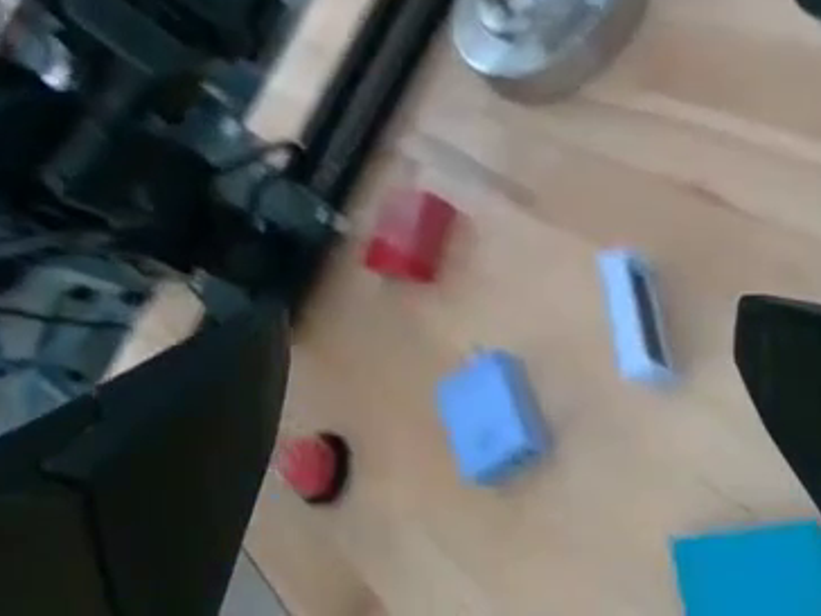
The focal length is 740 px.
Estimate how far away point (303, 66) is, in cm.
67.4
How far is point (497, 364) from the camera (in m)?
0.391
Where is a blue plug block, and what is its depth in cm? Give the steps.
Pixel: (488, 409)
Endpoints: (469, 360), (512, 474)
Size in the image = sqrt((512 - 469)**2 + (474 - 360)**2) = 122 px
Actual size ~ 6.3 cm
Depth = focal length * actual size / size in the image = 740 * 6.3 / 122 = 38.2 cm
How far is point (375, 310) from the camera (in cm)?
50.2
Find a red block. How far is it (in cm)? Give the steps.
Pixel: (418, 213)
Endpoints: (396, 276), (424, 193)
Size in the image = sqrt((424 - 396)**2 + (276 - 193)**2) = 88 px
Actual size ~ 5.6 cm
Depth = focal length * actual size / size in the image = 740 * 5.6 / 88 = 47.1 cm
